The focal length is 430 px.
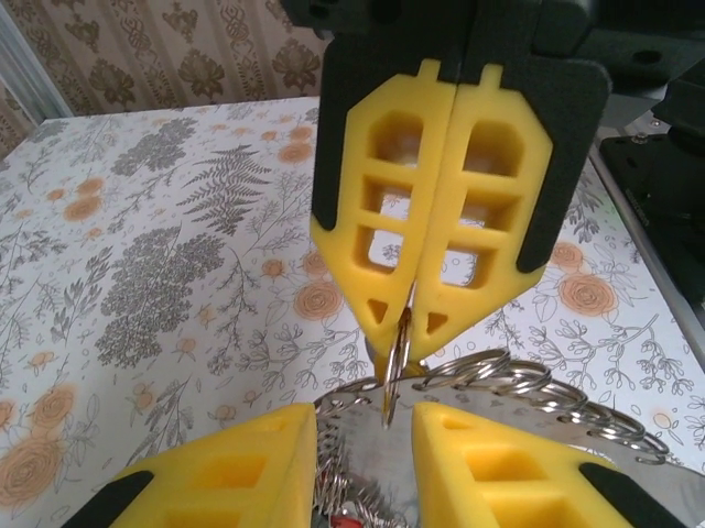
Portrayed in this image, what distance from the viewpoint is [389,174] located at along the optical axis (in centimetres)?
8.9

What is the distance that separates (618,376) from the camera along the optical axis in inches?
10.69

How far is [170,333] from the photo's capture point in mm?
334

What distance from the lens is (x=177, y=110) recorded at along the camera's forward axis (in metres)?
0.594

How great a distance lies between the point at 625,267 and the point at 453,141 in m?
0.310

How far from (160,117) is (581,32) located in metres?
0.620

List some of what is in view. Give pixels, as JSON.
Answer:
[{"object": "keyring", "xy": [394, 380]}]

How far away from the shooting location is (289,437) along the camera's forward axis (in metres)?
0.075

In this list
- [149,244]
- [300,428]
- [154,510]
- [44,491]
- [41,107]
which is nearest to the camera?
[154,510]

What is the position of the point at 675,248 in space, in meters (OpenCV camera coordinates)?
(0.246, -0.013, 0.327)

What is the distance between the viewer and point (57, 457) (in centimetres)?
27.7

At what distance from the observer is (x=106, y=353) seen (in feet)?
1.079

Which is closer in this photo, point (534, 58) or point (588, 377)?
point (534, 58)

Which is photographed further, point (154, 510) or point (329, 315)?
point (329, 315)

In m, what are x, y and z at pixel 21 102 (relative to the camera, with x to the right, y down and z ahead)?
(-0.495, -0.240, 0.628)

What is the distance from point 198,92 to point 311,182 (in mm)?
321

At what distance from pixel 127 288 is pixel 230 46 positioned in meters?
0.388

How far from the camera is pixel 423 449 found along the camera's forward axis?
0.263ft
